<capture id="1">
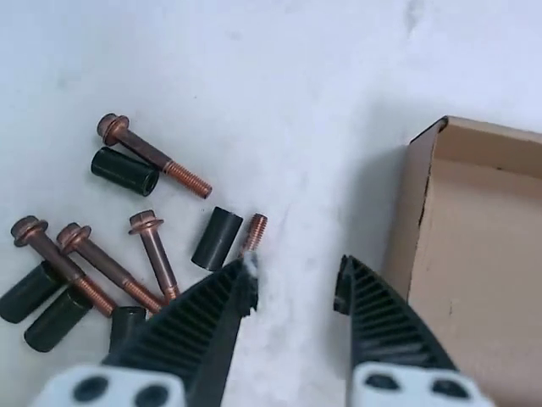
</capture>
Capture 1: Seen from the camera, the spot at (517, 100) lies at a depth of 229mm.
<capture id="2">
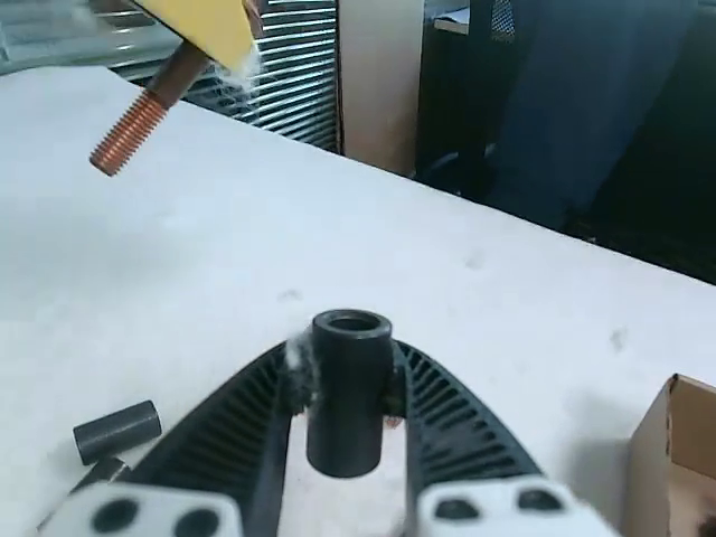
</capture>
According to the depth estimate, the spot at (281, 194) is 454mm from the camera.
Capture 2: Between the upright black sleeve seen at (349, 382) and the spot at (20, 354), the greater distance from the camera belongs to the spot at (20, 354).
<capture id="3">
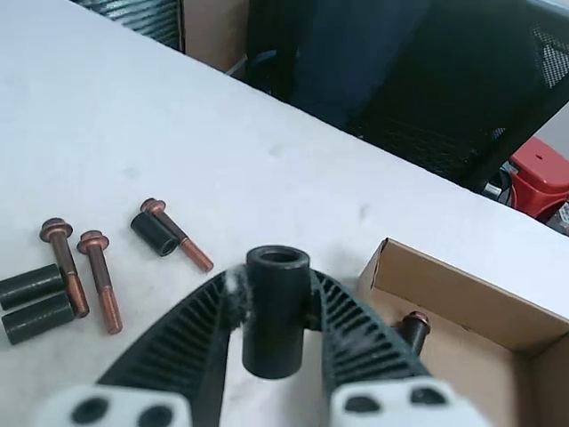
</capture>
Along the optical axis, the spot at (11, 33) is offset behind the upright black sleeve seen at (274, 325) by 332mm.
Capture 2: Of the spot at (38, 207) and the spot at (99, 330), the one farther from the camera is the spot at (38, 207).
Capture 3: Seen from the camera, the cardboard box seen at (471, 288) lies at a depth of 302mm.
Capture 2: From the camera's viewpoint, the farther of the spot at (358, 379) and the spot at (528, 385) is the spot at (528, 385).
